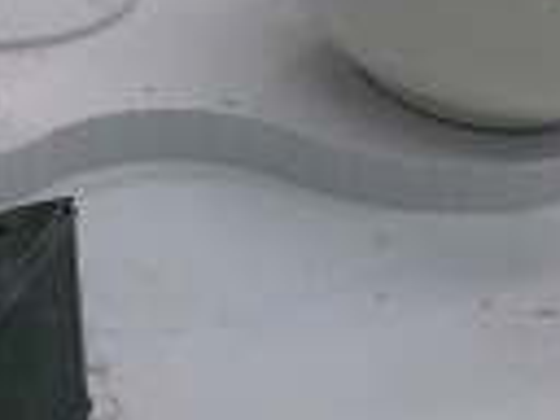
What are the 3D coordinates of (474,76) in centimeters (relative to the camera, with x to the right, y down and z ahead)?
(4.9, -3.3, 24.1)

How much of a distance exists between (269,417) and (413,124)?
0.355 ft

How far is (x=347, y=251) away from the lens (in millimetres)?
242

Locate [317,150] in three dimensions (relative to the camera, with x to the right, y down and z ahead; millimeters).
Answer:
(10, -16, 257)

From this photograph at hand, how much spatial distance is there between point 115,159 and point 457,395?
110mm

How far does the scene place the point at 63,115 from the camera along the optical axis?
247 mm

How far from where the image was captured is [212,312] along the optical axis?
216 mm

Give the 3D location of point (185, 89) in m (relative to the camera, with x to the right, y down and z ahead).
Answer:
(-0.026, -0.033, 0.267)

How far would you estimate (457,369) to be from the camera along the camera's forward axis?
0.213m

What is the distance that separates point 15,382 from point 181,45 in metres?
0.212

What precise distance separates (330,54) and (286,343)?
0.380 feet

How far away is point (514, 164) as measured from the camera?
10.21 inches

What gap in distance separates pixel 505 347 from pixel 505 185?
56mm

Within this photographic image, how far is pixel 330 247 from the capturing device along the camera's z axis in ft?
0.793

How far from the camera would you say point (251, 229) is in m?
0.243

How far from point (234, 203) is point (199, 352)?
2.19 inches

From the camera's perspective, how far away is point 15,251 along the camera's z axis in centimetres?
9.4

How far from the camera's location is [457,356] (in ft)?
0.710
